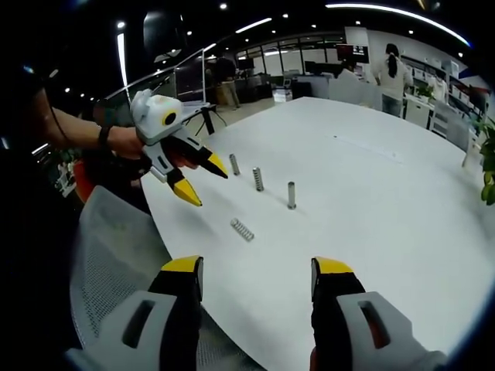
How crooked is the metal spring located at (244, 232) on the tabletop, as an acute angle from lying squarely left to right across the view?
approx. 51°

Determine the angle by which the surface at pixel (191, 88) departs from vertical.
approx. 13°

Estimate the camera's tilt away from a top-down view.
approx. 52°

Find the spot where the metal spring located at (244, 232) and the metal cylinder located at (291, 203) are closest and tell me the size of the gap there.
approx. 85 millimeters

